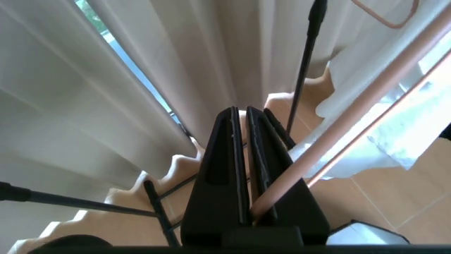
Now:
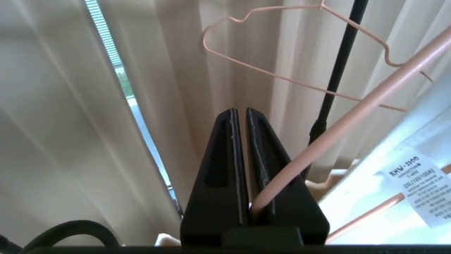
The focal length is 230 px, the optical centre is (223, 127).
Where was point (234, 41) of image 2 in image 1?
out of view
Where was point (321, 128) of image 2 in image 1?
[324, 8]
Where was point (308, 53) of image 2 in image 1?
out of view
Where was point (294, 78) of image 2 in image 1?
out of view
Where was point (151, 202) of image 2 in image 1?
[157, 131]
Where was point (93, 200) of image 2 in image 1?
[100, 140]
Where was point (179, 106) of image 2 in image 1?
[155, 18]
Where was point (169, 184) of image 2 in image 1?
[170, 111]
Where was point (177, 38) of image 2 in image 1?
out of view
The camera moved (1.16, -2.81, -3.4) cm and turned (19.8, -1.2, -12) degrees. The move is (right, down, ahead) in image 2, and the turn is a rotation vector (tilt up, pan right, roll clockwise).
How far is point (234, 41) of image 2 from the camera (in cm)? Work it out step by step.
Same point in image 1: out of view, so can't triangulate
Depth by eye ≈ 55.5 cm
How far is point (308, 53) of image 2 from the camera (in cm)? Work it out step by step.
Same point in image 1: out of view, so can't triangulate
Depth by eye ≈ 62.4 cm
